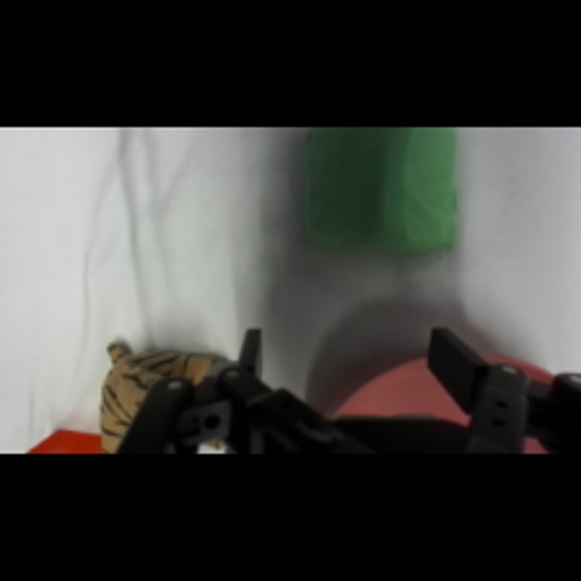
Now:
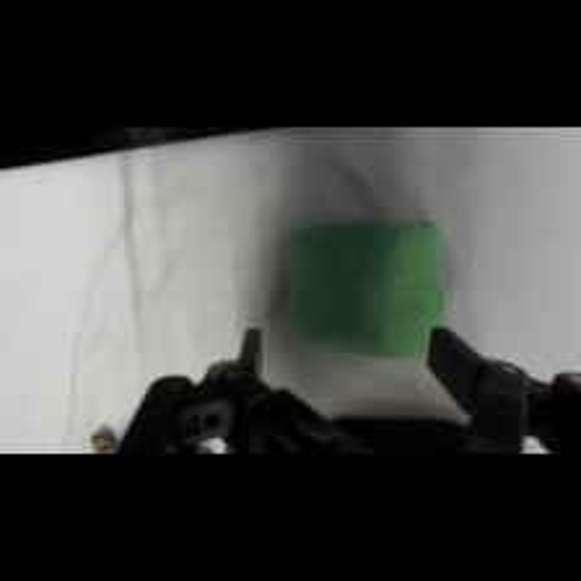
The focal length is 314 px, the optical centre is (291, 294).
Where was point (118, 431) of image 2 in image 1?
[133, 344]
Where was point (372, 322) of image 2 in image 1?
[388, 208]
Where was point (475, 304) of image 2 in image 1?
[490, 204]
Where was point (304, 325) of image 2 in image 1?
[318, 221]
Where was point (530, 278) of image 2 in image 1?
[547, 175]
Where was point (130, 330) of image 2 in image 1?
[140, 241]
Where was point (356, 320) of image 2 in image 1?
[372, 207]
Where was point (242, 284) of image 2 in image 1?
[252, 189]
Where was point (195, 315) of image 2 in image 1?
[205, 223]
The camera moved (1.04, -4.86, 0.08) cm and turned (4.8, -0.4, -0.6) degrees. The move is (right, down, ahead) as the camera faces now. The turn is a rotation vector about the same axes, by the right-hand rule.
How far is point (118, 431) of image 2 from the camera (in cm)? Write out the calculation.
Same point in image 1: (133, 344)
Lens distortion: small
Without the rotation = (133, 344) rotated by (-4.8, 0.4, 0.6) degrees = (132, 369)
Disparity in y = 369 - 431 = -62 px
Pixels from centre = 369 - 294 = 75 px
Depth = (focal length * move down - pixels from centre * move ahead) / disparity = (314 * (-4.86) - 75 * 0.08) / (-62) = (-1526.04 - 6) / (-62) = -1532.04 / (-62) = 24.7 cm
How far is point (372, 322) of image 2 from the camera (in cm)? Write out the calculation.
Same point in image 1: (388, 208)
Lens distortion: small
Without the rotation = (388, 208) rotated by (-4.8, 0.4, 0.6) degrees = (389, 237)
Disparity in y = 237 - 322 = -85 px
Pixels from centre = 237 - 294 = -57 px
Depth = (focal length * move down - pixels from centre * move ahead) / disparity = (314 * (-4.86) - (-57) * 0.08) / (-85) = (-1526.04 - (-4.56)) / (-85) = -1521.48 / (-85) = 17.9 cm
